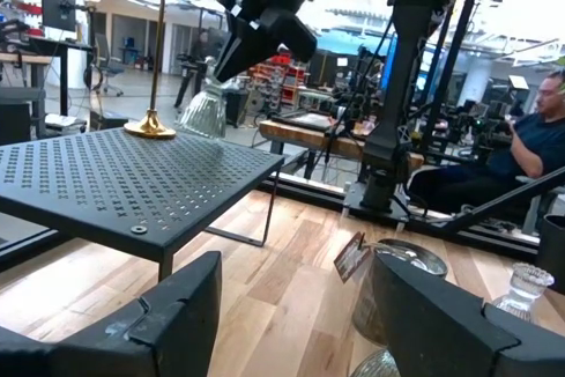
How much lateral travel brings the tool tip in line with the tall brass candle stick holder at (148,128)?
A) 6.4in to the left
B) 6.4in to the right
A

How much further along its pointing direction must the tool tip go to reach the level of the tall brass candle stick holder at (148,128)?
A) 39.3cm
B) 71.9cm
A

